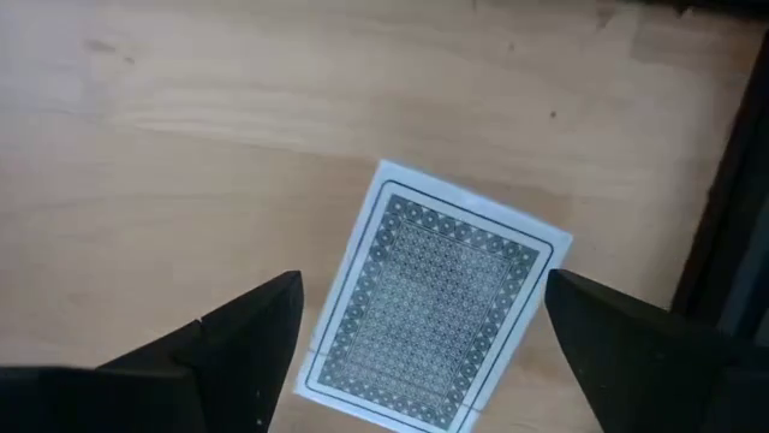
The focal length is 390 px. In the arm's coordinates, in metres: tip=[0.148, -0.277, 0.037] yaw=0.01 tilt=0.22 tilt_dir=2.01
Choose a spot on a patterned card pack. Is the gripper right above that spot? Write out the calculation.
Patterned card pack: pixel (435, 300)
Where the gripper would land: (424, 262)
Error right in the picture ≈ 0.004 m
Error up in the picture ≈ -0.014 m
Picture right, in the arm's axes = (cos(yaw), sin(yaw)) = (cos(0.01), sin(0.01)) = (1.000, 0.010)
Picture up, in the arm's axes = (-sin(yaw), cos(yaw)) = (-0.010, 1.000)
Move = error right * picture right + error up * picture up = 0.004 * (1.000, 0.010) + (-0.014) * (-0.010, 1.000) = (0.004, -0.014) m
New position = tip + move = (0.148, -0.277) + (0.004, -0.014) = (0.152, -0.291) m
Distance to move = sqrt(0.004^2 + (-0.014)^2) = 0.015 m
Lined up (within 0.02 m)? 0.015 < 0.02, so yes
